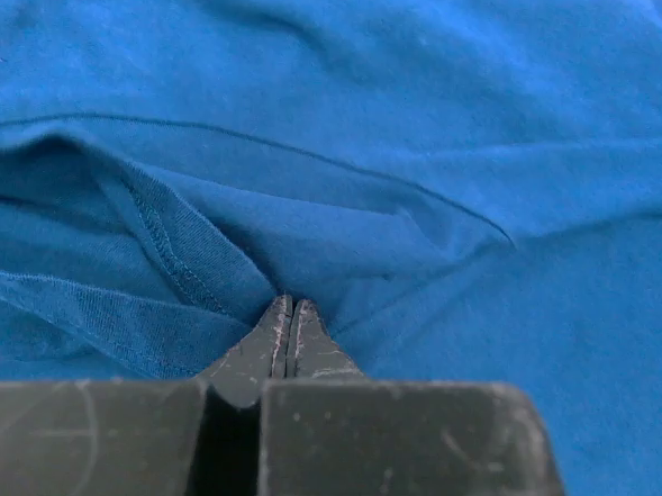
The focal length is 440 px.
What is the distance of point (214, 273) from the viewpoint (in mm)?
150

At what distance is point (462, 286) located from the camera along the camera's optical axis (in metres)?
0.159

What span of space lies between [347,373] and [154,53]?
0.472ft

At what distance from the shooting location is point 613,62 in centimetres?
17.3

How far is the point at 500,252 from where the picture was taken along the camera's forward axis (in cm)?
16.0

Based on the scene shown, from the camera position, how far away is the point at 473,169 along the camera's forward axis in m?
0.158

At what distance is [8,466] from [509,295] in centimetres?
15.6

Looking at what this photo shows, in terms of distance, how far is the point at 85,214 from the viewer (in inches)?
6.18

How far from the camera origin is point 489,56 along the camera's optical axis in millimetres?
164

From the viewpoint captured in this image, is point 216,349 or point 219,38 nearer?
point 216,349

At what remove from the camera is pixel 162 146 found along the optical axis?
15.4 centimetres

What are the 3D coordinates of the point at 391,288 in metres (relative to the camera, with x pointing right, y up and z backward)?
(0.021, -0.014, -0.157)

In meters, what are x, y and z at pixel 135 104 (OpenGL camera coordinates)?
(-0.069, 0.051, -0.154)

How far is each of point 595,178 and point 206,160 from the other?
139 mm

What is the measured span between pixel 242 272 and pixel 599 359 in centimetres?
13.1

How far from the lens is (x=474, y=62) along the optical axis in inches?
6.41

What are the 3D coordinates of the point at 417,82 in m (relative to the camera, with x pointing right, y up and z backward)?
(0.032, 0.061, -0.165)

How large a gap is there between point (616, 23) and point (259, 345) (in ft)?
0.603

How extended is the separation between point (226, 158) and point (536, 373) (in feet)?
0.435
